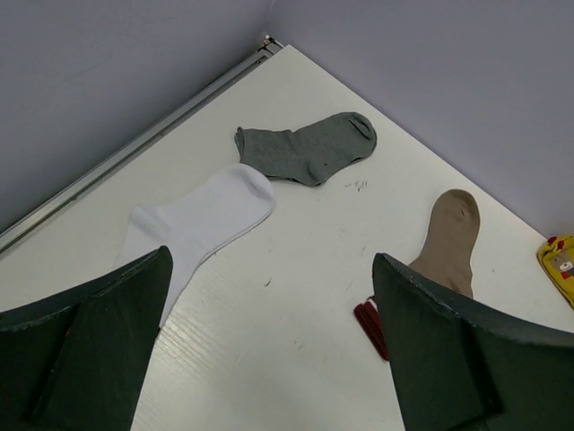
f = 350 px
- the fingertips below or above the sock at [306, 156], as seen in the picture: Below.
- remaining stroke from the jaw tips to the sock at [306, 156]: 0.308 m.
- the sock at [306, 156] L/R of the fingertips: Right.
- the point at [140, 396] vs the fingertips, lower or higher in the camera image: Lower.
